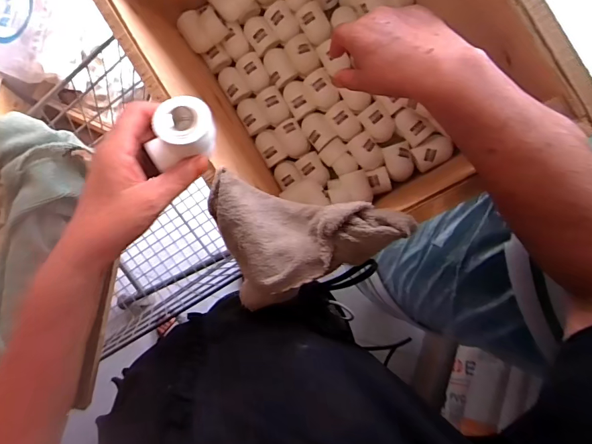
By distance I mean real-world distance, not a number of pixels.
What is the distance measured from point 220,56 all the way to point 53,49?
0.712m

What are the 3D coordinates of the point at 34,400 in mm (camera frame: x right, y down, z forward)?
(-194, 132, 274)

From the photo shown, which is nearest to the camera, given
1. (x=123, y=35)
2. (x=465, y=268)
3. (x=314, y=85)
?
(x=123, y=35)

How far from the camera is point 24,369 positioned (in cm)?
26.8

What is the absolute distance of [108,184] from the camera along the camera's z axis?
260mm

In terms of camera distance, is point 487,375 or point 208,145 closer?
point 208,145

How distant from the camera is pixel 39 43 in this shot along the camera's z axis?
3.175 ft

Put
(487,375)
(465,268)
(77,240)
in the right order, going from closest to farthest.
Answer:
(77,240) → (465,268) → (487,375)

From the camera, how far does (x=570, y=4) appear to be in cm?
64.9

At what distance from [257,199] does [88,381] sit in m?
0.459

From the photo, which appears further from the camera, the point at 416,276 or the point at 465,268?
the point at 416,276

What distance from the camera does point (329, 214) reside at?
352 mm

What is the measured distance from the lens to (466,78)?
29.2 cm

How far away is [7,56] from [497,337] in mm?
1257

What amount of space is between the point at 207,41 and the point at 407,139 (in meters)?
0.307

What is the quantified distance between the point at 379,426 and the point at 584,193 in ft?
0.707

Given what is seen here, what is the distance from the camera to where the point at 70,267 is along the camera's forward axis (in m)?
0.255

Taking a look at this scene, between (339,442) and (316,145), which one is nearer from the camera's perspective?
(339,442)

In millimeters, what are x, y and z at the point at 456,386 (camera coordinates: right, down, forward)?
(566, 586, 1427)

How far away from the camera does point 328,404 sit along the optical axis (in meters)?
0.295

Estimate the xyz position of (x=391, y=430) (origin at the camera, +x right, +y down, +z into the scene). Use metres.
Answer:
(0.066, 0.145, 0.276)

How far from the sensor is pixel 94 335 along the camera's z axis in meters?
0.583

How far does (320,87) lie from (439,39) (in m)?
0.249
